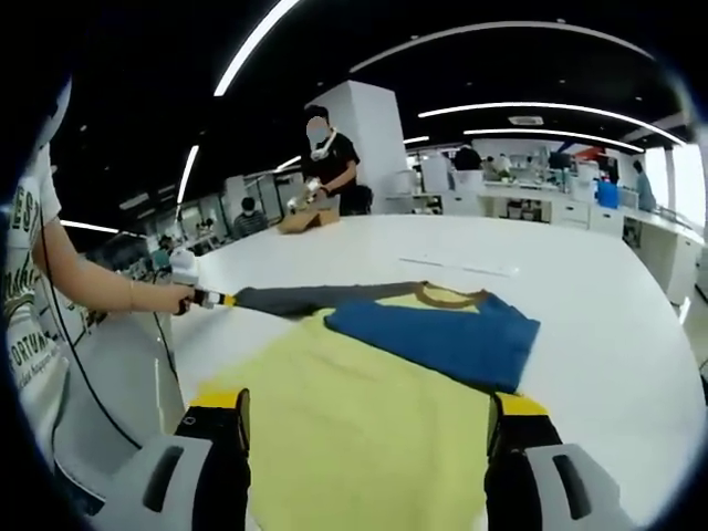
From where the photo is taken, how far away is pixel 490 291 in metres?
0.387

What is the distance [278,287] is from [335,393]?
400 mm

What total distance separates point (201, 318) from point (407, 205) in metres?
3.000

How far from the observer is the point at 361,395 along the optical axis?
0.785 feet

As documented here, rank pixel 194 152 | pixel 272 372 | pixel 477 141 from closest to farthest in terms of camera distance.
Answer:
pixel 272 372, pixel 194 152, pixel 477 141

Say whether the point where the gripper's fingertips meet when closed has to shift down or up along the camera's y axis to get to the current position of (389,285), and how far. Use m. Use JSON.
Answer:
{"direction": "up", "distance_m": 0.055}

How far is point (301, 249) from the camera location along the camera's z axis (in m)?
0.905

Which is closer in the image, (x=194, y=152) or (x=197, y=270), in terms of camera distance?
(x=197, y=270)

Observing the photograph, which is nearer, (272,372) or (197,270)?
(272,372)

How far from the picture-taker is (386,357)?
0.288m

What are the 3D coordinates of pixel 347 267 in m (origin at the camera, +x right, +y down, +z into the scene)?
(-0.046, -0.050, 0.621)

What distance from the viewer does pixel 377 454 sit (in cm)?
17.1

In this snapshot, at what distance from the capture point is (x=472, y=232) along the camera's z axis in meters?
0.742

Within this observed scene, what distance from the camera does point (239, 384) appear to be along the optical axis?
0.271 m

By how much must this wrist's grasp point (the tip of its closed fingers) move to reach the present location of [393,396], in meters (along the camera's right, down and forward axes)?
(0.018, 0.063, 0.103)

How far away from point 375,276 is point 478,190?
220.5 cm

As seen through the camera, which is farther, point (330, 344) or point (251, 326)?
point (251, 326)

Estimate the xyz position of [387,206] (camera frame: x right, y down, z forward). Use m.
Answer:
(0.295, -1.053, 2.971)

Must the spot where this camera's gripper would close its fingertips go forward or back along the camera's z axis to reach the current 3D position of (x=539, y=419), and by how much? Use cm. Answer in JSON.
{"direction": "back", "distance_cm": 6.3}

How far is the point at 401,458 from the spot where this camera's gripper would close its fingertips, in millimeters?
103

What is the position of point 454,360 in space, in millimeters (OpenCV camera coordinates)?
(105, 88, 256)

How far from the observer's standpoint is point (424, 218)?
108.6 centimetres

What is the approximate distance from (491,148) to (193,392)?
735.5 centimetres

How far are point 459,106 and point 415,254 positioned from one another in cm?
510.8

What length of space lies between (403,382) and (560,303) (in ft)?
1.016

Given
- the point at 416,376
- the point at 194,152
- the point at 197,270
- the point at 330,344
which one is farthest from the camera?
the point at 194,152

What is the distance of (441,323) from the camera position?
32.3cm
